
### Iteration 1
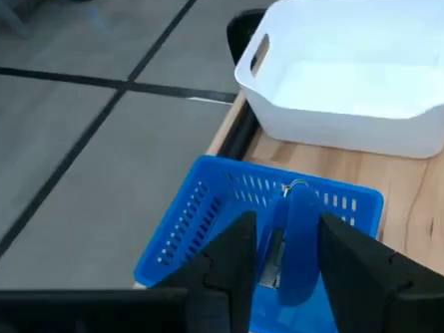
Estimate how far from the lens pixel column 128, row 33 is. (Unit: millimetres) ~2386 mm

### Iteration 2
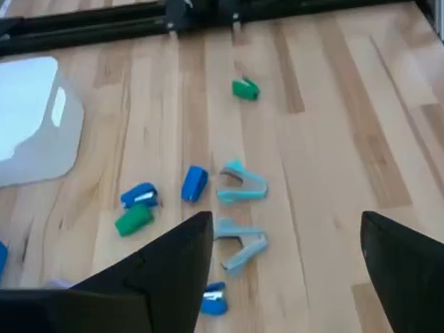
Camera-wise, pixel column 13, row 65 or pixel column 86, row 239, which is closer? pixel column 86, row 239
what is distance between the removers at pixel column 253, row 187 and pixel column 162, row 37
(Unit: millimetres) ~338 mm
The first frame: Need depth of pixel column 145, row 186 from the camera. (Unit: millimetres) ~1487 mm
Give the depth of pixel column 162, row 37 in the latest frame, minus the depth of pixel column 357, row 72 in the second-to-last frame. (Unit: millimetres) 213 mm
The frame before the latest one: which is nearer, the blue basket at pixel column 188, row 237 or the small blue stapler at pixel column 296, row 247 the small blue stapler
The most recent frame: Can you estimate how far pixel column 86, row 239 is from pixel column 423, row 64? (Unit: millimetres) ~503 mm
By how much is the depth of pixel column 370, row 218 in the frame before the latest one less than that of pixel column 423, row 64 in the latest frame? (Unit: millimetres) 230 mm
